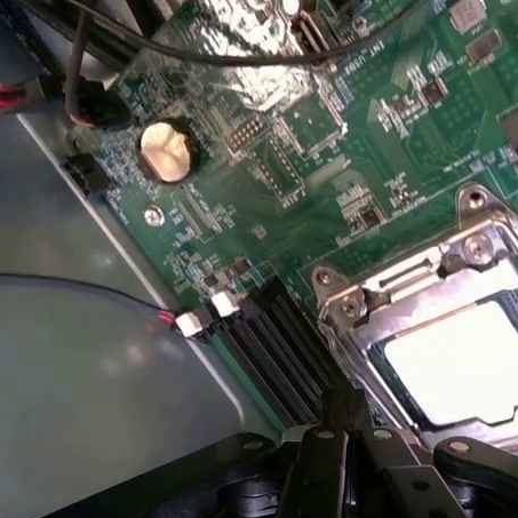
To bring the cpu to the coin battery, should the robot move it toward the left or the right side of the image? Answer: left
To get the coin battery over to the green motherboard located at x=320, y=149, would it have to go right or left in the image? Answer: right
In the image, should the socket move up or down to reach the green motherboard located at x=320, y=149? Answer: up
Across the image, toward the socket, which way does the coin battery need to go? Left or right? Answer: right
